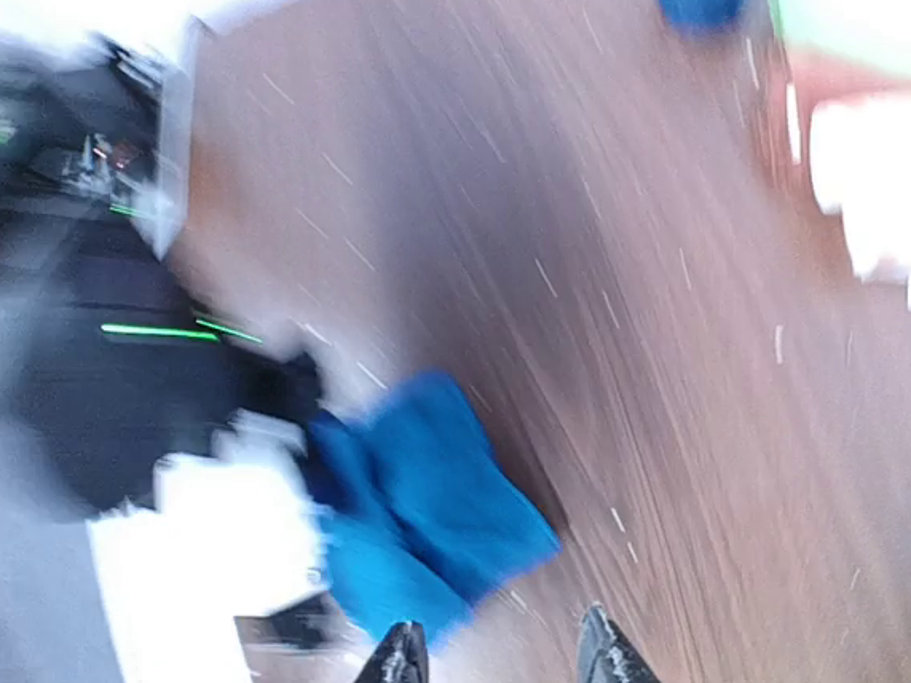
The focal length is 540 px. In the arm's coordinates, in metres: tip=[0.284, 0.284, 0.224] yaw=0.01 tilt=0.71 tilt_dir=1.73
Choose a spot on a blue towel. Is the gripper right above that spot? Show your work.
Blue towel: pixel (431, 529)
Going straight down, the gripper lands at: (552, 557)
Gap right in the picture ≈ -0.068 m
Gap up in the picture ≈ 0.019 m
Picture right, in the arm's axes = (cos(yaw), sin(yaw)) = (cos(0.01), sin(0.01)) = (1.000, 0.010)
Picture up, in the arm's axes = (-sin(yaw), cos(yaw)) = (-0.010, 1.000)
Move = gap right × picture right + gap up × picture up = -0.068 × (1.000, 0.010) + 0.019 × (-0.010, 1.000) = (-0.068, 0.018) m
Goal = tip + move = (0.284, 0.284) + (-0.068, 0.018) = (0.216, 0.302) m
Length of the move = √((-0.068)² + 0.018²) = 0.070 m
Lined up (within 0.02 m)? 0.070 ≥ 0.02, so no
